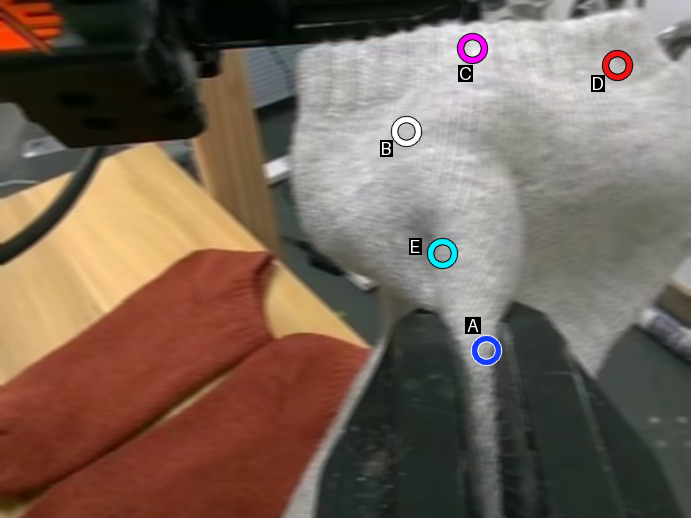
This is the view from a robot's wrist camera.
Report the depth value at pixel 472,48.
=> It's about 10.1 centimetres away.
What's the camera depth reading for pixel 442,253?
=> Maybe 9.0 centimetres.
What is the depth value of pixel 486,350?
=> Estimated at 8.1 centimetres.
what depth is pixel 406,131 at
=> Looks like 9.8 centimetres.
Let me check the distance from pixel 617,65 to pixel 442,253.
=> approx 4.7 centimetres
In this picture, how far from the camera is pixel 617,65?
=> Somewhere near 10.5 centimetres.
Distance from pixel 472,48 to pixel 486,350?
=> Around 4.8 centimetres, point to point.
